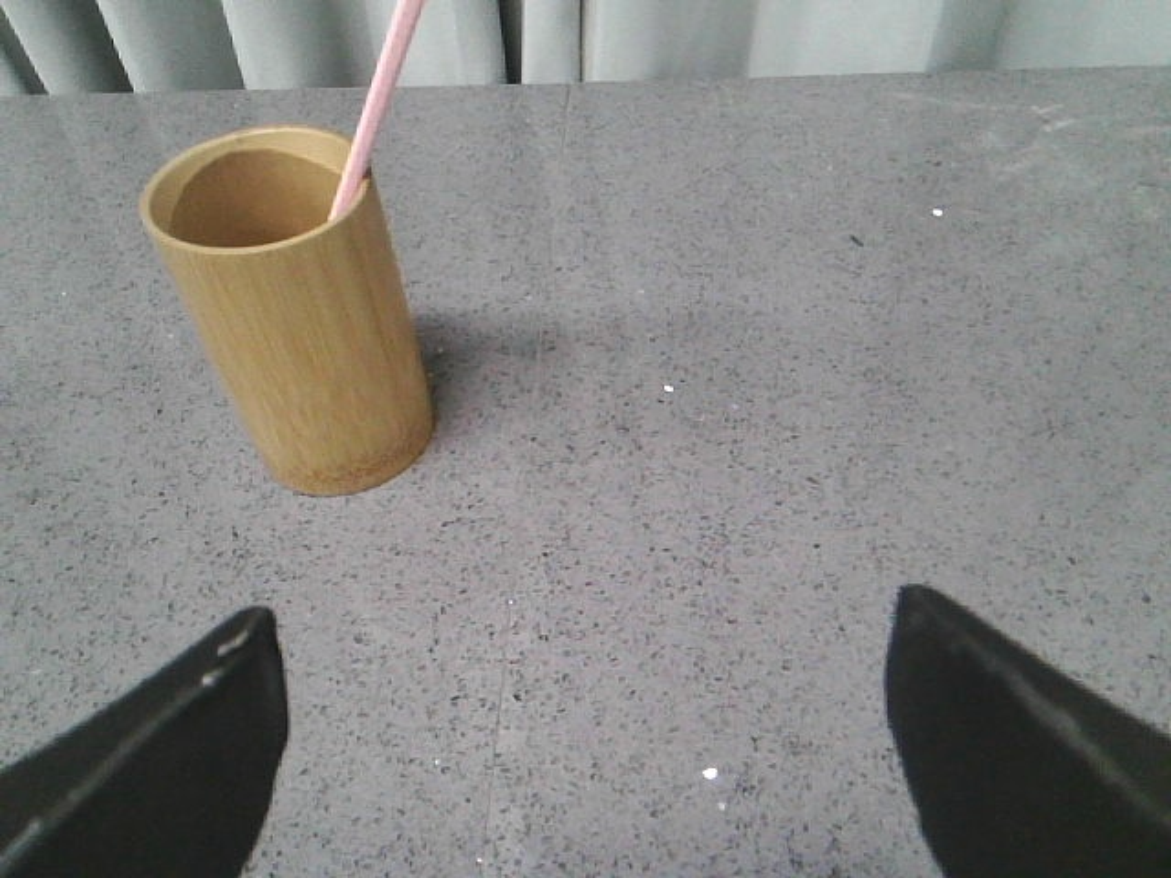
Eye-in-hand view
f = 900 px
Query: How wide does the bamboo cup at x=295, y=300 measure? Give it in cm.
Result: Around 7.6 centimeters across.
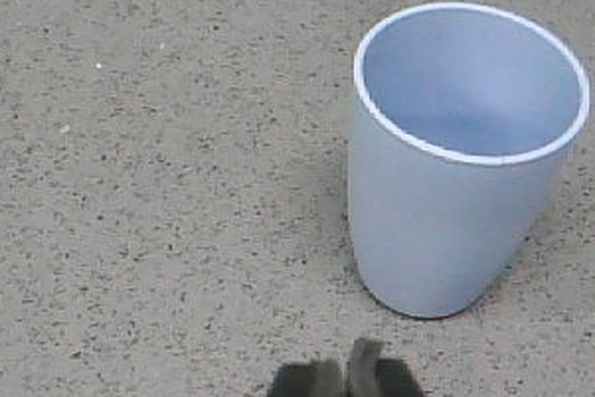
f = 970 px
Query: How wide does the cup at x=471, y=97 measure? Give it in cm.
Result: Around 7.0 centimeters across.
